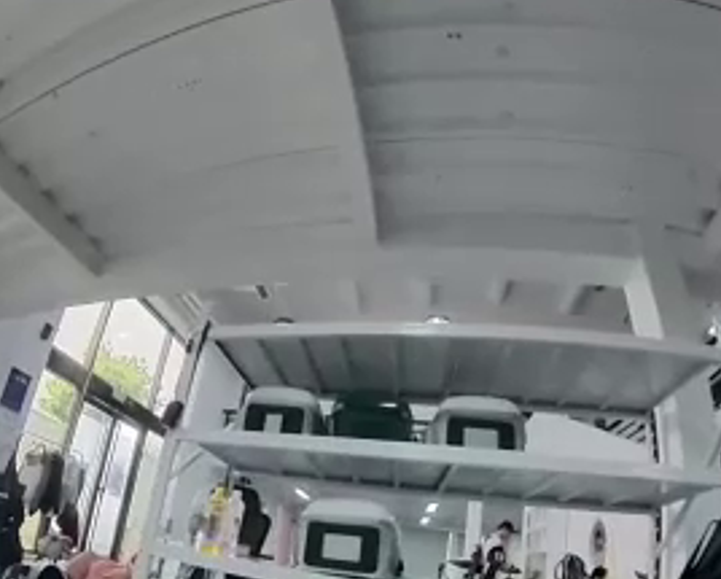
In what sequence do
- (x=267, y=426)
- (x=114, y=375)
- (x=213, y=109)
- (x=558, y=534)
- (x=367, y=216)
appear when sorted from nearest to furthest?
(x=267, y=426), (x=213, y=109), (x=367, y=216), (x=558, y=534), (x=114, y=375)

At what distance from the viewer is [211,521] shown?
1134 mm

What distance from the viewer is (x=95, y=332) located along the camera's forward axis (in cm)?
513.8

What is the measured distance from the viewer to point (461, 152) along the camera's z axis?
7.181ft

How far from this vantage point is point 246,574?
97.2 centimetres

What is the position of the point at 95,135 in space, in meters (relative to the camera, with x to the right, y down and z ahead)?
(-1.352, -0.943, 2.013)

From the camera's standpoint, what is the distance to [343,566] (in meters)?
1.052

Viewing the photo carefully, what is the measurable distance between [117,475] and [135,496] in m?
0.594

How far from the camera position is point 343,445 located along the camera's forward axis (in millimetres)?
1207

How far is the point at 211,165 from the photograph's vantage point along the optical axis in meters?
2.256

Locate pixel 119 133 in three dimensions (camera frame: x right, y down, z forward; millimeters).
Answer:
(-1205, -923, 2023)

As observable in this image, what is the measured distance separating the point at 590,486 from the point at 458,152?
1.612 metres

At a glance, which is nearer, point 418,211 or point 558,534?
point 418,211

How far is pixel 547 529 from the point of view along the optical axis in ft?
16.690

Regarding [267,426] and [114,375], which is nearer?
[267,426]

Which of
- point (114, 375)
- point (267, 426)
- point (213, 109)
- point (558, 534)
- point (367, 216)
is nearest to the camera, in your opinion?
point (267, 426)

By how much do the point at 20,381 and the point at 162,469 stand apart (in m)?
3.796

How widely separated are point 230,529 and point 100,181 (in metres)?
2.208

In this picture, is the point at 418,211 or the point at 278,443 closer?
the point at 278,443

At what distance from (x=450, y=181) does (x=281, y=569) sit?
80.59 inches

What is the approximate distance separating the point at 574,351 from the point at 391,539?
0.917 meters

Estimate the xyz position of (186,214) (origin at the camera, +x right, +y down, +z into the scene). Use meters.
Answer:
(-1.058, -0.526, 2.530)

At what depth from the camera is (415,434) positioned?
1.498 metres
